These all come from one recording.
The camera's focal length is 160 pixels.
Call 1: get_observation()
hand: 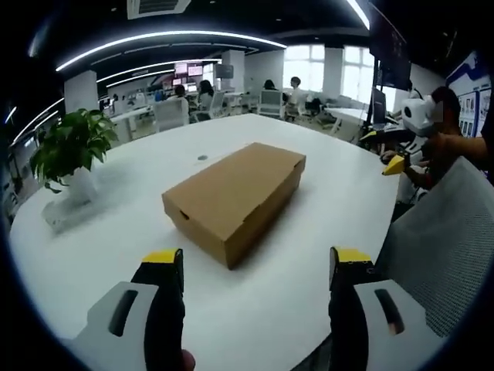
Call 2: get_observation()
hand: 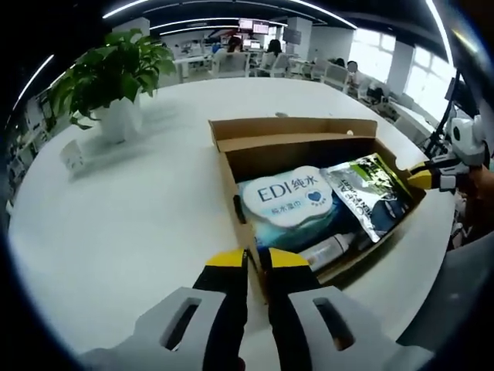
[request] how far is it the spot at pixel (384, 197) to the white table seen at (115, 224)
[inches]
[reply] 16.3
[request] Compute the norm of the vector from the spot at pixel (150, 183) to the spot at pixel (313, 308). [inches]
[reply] 12.0
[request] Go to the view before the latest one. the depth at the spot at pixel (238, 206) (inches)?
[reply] 9.5
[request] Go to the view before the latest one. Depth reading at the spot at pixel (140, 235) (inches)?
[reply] 11.0
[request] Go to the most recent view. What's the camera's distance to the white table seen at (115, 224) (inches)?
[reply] 7.6
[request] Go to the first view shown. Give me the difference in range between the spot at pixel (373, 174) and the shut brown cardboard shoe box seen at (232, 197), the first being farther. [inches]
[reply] 9.7
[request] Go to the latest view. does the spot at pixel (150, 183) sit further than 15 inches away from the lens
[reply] No
